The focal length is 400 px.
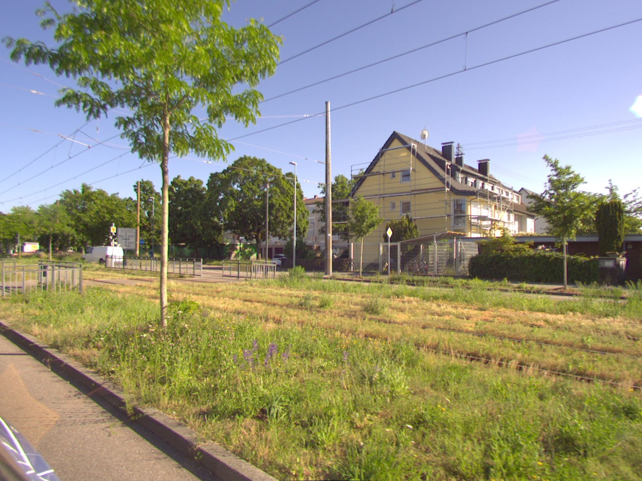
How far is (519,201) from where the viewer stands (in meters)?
47.2

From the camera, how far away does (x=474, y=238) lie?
90.9 ft

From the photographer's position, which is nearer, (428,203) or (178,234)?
(428,203)

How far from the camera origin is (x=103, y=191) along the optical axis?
54.8 metres

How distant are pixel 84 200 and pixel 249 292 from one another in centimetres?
5180

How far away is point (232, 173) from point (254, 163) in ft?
11.0

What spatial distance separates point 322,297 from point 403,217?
65.5 feet

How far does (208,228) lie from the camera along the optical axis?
52.5 metres

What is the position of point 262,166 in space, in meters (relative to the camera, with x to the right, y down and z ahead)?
(-6.73, -8.29, 45.95)

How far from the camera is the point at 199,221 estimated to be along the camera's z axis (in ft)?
149

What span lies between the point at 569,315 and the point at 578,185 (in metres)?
11.0

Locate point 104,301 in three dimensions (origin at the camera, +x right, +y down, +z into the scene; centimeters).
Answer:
(-541, 148, 1012)

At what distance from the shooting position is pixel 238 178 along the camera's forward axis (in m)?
52.6

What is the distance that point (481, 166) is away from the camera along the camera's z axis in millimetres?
46430

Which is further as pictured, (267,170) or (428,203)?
(267,170)

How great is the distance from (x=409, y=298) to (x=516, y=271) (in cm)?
1258

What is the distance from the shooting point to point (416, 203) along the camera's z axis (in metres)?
33.5

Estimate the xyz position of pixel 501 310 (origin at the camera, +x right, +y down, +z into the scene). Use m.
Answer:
(3.95, 1.48, 8.69)

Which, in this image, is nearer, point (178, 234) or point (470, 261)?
point (470, 261)

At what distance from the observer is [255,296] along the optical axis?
11.6 m

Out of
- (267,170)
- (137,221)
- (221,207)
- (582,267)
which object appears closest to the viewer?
(582,267)

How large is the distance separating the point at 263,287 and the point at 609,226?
19348mm

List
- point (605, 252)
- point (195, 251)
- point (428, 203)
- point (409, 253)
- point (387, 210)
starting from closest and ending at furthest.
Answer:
point (605, 252) < point (409, 253) < point (428, 203) < point (387, 210) < point (195, 251)
